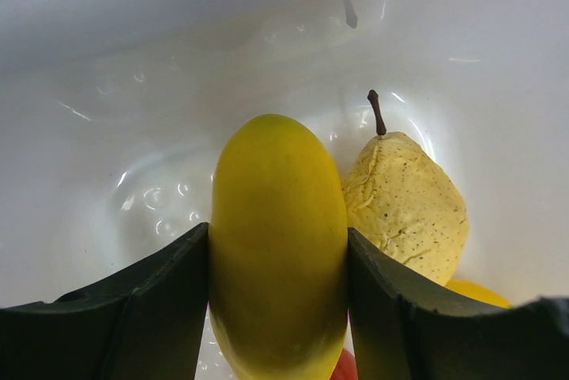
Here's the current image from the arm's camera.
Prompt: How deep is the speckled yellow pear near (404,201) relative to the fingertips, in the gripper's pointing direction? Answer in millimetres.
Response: 13 millimetres.

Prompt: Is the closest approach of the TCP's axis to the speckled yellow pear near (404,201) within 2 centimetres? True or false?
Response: false

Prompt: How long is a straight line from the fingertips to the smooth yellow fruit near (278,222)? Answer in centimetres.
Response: roughly 3.9 centimetres

